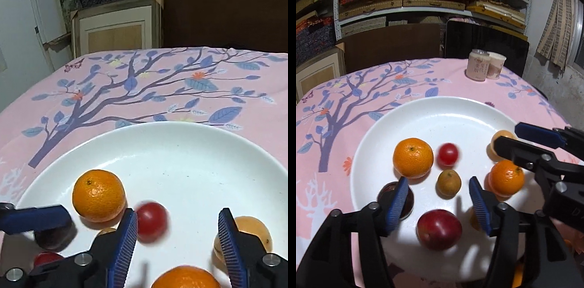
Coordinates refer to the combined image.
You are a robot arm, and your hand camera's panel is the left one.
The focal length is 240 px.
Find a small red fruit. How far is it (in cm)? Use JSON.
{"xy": [152, 222], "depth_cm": 17.6}
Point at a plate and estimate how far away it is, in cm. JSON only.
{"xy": [177, 128], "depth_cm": 25.0}
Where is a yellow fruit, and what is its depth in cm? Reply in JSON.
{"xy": [257, 227], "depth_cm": 14.7}
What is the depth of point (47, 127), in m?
0.348
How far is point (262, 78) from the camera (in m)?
0.378
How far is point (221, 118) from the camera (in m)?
0.311
